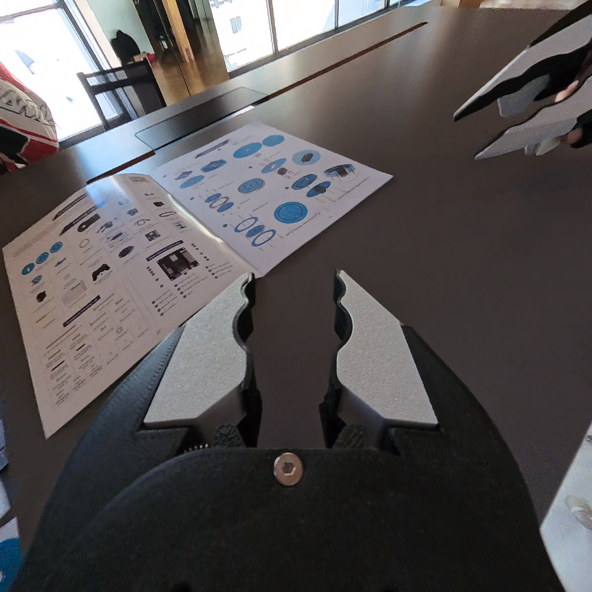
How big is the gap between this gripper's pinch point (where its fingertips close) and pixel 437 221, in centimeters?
19.4

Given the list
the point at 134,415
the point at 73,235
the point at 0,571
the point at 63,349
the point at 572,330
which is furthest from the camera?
the point at 0,571

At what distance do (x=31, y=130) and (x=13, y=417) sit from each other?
65.6 centimetres

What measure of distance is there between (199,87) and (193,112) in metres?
2.713

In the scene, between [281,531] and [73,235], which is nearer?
[281,531]

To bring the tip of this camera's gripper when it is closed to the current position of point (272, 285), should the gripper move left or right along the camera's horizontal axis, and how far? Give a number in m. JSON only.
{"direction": "left", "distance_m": 0.022}

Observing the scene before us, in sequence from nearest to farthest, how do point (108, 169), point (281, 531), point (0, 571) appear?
point (281, 531) < point (108, 169) < point (0, 571)

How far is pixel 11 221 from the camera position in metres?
0.349

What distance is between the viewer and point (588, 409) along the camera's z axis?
0.514 feet

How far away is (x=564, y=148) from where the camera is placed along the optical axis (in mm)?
302

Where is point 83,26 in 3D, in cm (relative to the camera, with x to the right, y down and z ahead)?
(-179.7, -227.7, 210.2)

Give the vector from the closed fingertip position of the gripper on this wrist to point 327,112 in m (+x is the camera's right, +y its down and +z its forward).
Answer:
(0.055, -0.303, 0.277)

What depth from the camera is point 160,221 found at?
0.285 meters

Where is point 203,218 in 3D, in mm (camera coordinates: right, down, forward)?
(-112, -94, 301)

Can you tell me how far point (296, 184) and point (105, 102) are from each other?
3.540 m

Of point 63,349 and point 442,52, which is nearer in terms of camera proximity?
point 63,349

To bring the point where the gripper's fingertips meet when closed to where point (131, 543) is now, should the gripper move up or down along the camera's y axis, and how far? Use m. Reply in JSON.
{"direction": "down", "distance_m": 0.055}

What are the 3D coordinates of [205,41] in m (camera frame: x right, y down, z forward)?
(-0.842, -2.374, 2.319)

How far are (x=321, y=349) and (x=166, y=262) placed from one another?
0.173 m

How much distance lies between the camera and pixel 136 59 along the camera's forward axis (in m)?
2.086

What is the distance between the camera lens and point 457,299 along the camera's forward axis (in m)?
0.208

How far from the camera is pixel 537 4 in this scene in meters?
4.345

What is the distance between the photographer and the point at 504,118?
0.353m

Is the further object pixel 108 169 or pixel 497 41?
pixel 497 41

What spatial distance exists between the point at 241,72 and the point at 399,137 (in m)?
3.994

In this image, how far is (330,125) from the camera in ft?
1.320

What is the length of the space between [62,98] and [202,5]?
1.578m
